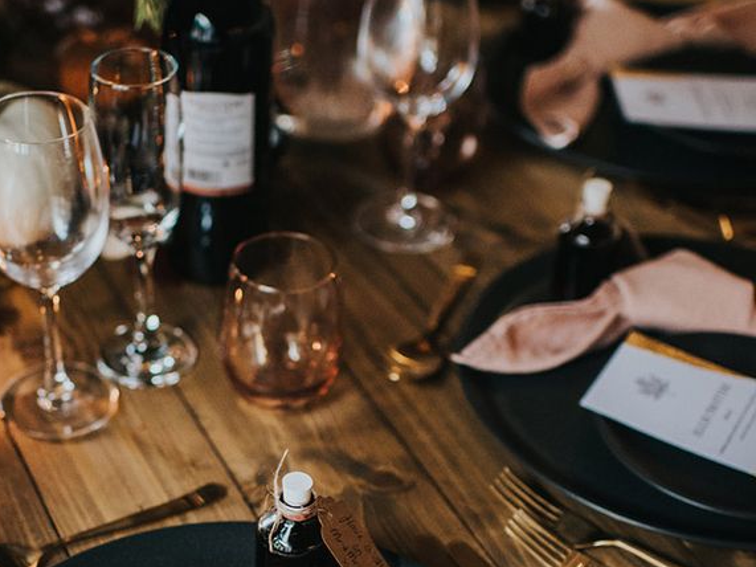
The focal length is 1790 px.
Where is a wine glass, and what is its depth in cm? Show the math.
Location: (45, 243)
Edges: (32, 94), (64, 439)
Span in the image = sqrt((64 - 32)^2 + (439 - 94)^2) = 346 px
Physical span: about 17.7 cm
Depth = focal length * physical span / span in the image = 1790 * 17.7 / 346 = 91.6 cm
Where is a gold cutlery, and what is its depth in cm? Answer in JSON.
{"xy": [32, 559], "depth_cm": 86.7}
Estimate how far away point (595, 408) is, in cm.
93.0
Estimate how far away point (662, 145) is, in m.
1.153
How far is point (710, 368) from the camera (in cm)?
94.5
